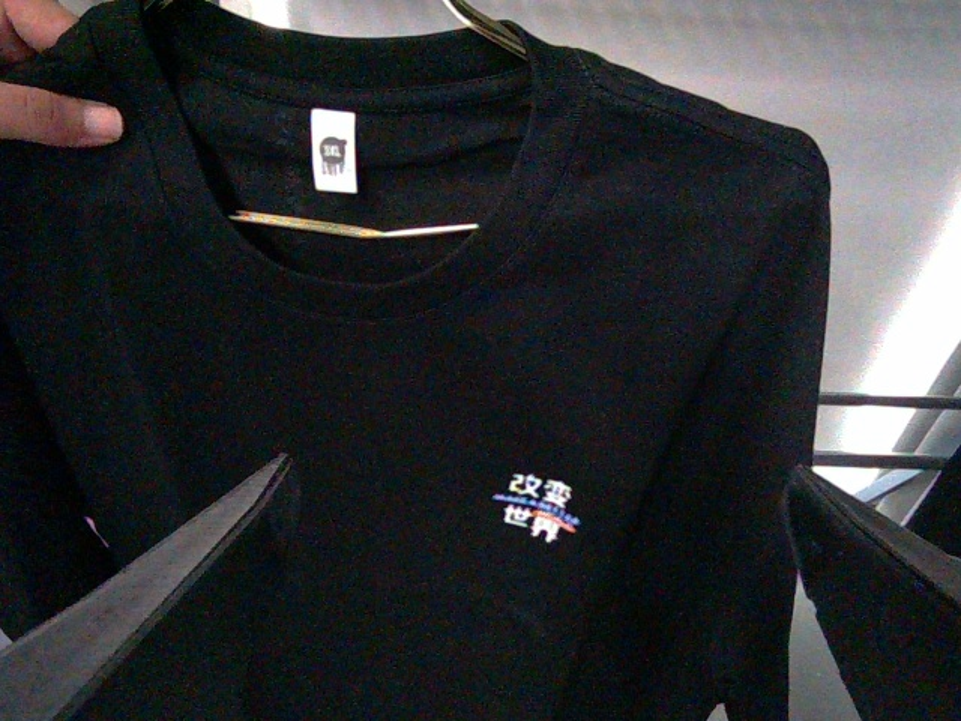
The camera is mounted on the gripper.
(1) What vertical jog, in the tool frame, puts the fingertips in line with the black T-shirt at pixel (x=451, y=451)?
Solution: down 129mm
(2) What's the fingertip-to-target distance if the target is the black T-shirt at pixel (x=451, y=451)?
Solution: ~218mm
